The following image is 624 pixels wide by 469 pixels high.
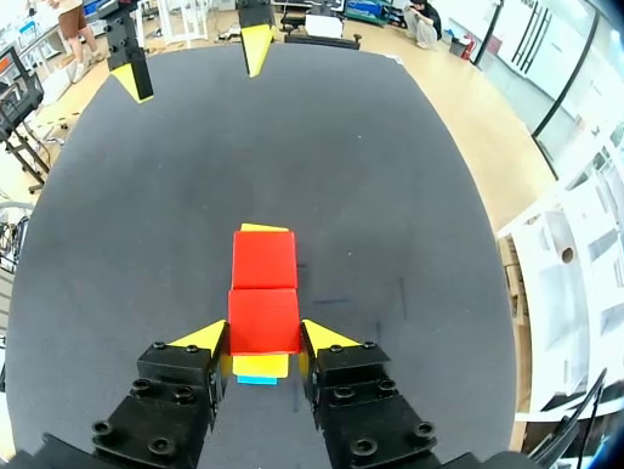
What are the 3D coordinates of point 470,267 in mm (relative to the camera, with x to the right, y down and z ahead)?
(202, 42, 278)

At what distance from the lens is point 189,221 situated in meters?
0.247

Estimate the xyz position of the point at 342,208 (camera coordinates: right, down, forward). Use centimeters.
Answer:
(3.5, -2.9, 28.3)

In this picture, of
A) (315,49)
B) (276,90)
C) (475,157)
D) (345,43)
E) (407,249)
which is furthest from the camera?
(345,43)

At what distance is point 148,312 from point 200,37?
282.9 centimetres

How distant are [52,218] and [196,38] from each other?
2696 mm

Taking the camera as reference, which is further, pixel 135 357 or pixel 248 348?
pixel 135 357

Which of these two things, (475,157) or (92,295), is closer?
(92,295)

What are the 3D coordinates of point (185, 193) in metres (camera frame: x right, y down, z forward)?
(-0.141, -0.046, 0.260)

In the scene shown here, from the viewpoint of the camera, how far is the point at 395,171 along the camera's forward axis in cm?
32.0

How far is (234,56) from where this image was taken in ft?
1.340

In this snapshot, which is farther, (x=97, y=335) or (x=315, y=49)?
(x=315, y=49)

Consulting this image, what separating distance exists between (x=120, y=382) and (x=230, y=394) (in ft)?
0.364

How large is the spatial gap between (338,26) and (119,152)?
2.271 m

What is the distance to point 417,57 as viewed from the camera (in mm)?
2270

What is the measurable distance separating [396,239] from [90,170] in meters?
0.414

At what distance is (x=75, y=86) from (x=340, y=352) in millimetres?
3242

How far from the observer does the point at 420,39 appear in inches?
96.35

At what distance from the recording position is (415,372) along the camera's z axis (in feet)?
0.711

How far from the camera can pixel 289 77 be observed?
388 mm

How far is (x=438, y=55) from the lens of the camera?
251.1 centimetres

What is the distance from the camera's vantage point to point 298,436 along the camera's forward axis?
0.176 meters

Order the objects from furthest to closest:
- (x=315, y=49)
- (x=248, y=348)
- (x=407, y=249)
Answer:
(x=315, y=49), (x=407, y=249), (x=248, y=348)
